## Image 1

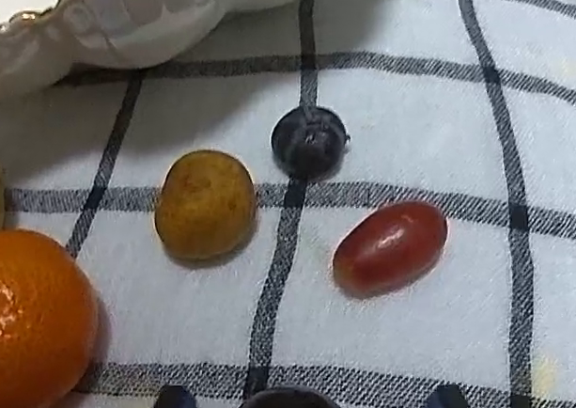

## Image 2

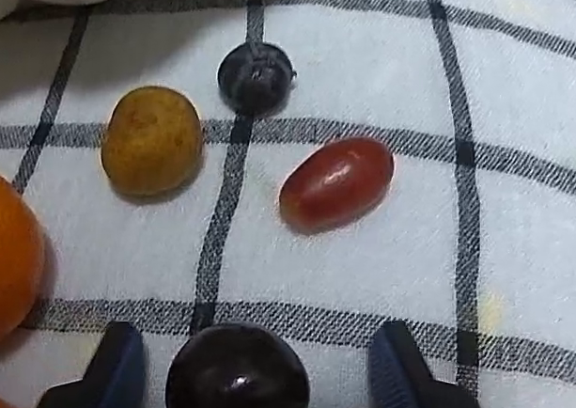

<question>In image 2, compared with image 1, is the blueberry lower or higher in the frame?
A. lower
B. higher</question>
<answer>B.</answer>
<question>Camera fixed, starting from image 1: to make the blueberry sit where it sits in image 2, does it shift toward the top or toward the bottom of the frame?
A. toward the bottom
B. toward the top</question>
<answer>B.</answer>
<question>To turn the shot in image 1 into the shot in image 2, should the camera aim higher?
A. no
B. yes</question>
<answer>A.</answer>
